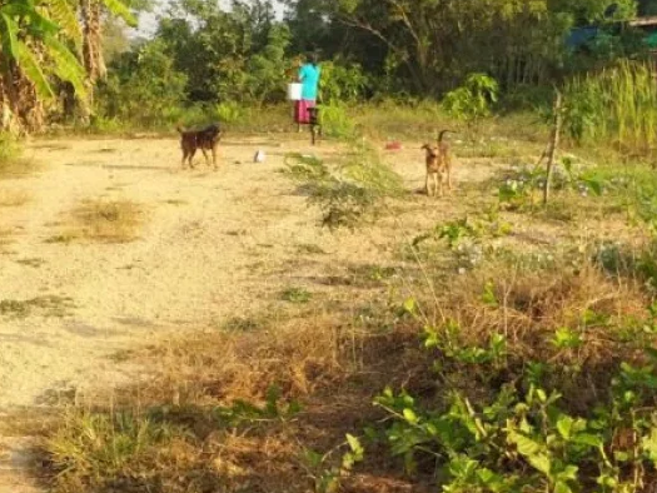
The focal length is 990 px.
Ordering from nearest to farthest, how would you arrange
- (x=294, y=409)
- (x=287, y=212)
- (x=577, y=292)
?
1. (x=294, y=409)
2. (x=577, y=292)
3. (x=287, y=212)

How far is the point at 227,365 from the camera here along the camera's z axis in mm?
4308

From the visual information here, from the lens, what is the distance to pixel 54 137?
1629 centimetres

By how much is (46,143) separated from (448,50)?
9477 mm

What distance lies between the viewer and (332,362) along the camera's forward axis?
4.23m

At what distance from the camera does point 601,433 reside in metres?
3.09

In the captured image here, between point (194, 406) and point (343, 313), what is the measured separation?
4.55 feet

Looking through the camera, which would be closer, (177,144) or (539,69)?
(177,144)

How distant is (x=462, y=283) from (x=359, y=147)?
2802 millimetres

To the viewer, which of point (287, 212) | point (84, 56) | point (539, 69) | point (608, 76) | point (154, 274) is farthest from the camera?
point (539, 69)

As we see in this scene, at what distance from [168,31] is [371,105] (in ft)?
14.7

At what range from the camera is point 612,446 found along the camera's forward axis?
10.2 feet

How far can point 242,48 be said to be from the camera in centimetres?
2014

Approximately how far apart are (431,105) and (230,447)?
16219mm

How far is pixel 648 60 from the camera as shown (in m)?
17.8

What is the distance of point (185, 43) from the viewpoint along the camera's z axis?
20307 mm

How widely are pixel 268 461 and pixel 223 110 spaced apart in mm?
15182

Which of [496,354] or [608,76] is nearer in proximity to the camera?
[496,354]

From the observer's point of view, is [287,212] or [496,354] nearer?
[496,354]

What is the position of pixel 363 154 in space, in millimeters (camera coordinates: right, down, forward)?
(240, -630, 6794)

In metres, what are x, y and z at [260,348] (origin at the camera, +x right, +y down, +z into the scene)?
(-0.30, 0.46, 4.50)

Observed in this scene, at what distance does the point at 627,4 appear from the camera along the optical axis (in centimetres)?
2165

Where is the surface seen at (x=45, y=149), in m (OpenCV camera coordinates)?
(-4.07, -1.40, 14.44)
